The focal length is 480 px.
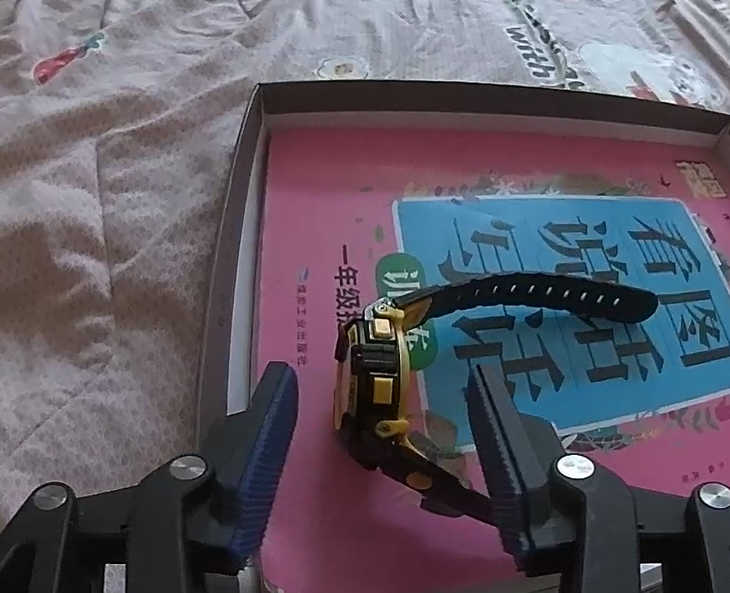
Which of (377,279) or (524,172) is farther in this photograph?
(524,172)

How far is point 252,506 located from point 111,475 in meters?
0.09

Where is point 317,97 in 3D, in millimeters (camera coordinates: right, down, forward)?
(-24, -96, 220)

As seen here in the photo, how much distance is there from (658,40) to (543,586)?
0.46 metres

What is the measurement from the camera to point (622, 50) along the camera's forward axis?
1.082ft

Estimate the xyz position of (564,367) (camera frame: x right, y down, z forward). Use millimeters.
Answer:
(75, 28, 171)

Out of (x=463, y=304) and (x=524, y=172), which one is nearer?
(x=463, y=304)

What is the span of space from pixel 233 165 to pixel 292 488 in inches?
4.76

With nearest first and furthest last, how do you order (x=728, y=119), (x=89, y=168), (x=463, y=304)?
(x=463, y=304) → (x=89, y=168) → (x=728, y=119)

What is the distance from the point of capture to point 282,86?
214 mm

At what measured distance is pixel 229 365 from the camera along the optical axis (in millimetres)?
150

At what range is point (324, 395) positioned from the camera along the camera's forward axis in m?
0.16

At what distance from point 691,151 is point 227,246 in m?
0.28

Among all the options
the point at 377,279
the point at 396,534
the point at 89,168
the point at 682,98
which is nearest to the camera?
the point at 396,534

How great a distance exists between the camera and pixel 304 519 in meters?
0.14

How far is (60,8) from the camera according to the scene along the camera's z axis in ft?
0.99

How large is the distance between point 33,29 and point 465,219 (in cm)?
37.2

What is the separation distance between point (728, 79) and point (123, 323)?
1.642 feet

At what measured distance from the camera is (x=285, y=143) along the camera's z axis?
224 millimetres

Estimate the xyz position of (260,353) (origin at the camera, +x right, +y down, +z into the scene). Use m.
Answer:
(-0.037, 0.021, 0.169)

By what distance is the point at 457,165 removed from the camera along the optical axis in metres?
0.23

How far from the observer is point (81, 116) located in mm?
221

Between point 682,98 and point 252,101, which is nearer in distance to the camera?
point 252,101
